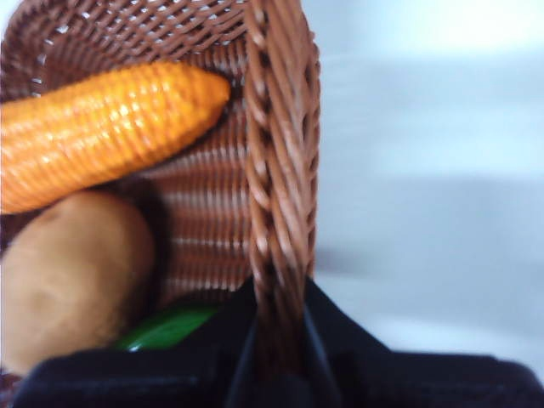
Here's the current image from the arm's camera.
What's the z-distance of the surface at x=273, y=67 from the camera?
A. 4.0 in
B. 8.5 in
A

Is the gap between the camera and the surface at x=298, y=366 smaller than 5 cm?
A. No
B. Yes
A

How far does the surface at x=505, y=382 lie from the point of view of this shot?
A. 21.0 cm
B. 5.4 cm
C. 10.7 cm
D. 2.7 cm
B

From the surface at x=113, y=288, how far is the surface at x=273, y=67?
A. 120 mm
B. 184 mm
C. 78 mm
A

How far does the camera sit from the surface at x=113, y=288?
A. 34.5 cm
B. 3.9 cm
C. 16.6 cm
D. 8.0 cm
C

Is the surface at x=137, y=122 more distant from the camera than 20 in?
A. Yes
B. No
B

